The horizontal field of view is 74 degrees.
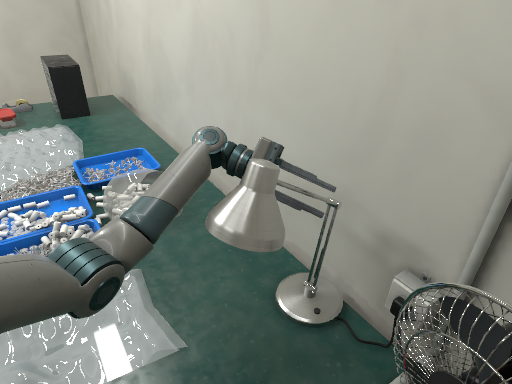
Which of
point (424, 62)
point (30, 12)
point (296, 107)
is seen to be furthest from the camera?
point (30, 12)

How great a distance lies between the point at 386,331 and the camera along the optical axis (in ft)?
2.777

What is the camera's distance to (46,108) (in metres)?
2.200

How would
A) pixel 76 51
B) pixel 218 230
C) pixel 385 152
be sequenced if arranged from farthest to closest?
1. pixel 76 51
2. pixel 385 152
3. pixel 218 230

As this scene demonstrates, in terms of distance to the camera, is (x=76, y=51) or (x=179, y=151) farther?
(x=76, y=51)

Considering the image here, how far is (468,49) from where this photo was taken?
1.742ft

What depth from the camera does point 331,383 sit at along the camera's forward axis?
2.254 feet

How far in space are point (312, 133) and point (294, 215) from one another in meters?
0.281

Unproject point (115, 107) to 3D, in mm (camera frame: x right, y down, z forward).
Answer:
(-931, -560, 2256)

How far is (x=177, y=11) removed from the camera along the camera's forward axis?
135.9cm

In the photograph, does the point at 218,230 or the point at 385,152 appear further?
the point at 385,152

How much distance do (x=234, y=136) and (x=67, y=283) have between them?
863 mm

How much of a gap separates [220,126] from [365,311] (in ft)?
2.691

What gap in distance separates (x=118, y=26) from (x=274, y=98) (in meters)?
1.637

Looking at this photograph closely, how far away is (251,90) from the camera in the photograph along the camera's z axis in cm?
106.6

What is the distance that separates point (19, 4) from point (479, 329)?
354.5cm

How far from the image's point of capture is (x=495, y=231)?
1.822 ft

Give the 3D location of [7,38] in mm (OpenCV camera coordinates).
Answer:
(-2004, -1238, 2747)

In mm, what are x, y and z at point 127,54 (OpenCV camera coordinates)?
(-796, -851, 2109)

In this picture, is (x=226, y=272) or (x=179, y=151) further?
(x=179, y=151)

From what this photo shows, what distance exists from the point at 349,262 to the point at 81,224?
0.824m

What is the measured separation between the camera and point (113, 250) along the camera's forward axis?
551 mm

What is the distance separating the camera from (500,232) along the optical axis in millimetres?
562
